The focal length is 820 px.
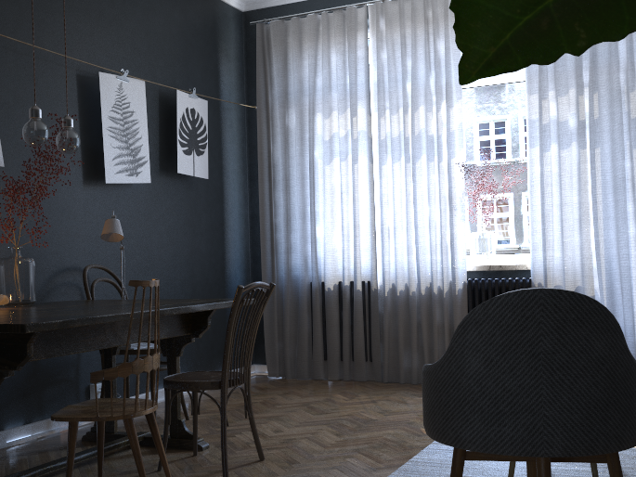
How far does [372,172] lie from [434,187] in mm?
478

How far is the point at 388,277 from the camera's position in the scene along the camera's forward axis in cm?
598

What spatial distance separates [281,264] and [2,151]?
2.65 meters

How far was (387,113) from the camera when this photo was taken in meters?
6.04

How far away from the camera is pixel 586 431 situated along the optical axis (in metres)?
2.23

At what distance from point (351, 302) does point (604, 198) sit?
190 cm

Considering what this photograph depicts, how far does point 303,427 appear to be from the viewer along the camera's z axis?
4.44 meters

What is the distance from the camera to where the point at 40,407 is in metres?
4.38

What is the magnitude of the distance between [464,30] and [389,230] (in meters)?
5.51

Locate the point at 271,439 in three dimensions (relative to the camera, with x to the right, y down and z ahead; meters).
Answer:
(-0.24, 1.02, 4.15)

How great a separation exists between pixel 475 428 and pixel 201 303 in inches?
65.4

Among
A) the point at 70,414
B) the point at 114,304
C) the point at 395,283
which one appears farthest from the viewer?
the point at 395,283

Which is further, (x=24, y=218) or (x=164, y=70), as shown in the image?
(x=164, y=70)

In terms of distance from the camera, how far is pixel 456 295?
577cm

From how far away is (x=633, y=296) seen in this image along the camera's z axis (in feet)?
17.5

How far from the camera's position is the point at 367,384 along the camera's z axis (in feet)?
19.4

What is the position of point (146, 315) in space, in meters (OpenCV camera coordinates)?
(-0.68, 0.31, 3.21)

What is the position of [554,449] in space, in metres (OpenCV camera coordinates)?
(0.63, 0.57, 2.22)

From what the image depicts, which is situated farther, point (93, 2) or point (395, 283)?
point (395, 283)

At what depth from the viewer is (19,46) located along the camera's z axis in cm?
436

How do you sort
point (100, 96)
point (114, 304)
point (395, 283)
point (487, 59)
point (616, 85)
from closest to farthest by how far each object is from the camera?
point (487, 59) < point (114, 304) < point (100, 96) < point (616, 85) < point (395, 283)

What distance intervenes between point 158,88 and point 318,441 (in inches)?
107

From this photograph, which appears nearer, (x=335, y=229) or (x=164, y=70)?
(x=164, y=70)
